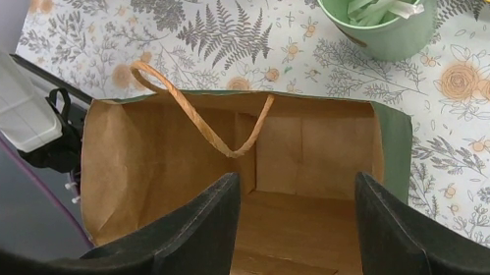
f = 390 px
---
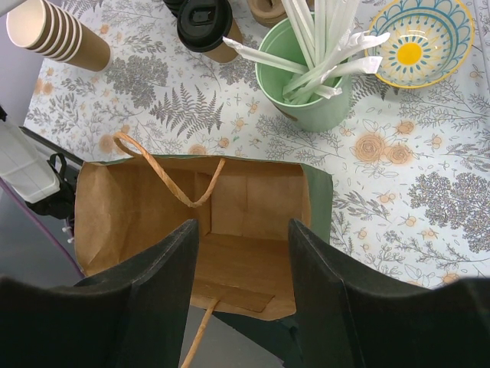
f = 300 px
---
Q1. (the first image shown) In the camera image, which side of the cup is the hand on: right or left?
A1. Left

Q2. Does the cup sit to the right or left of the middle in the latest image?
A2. Right

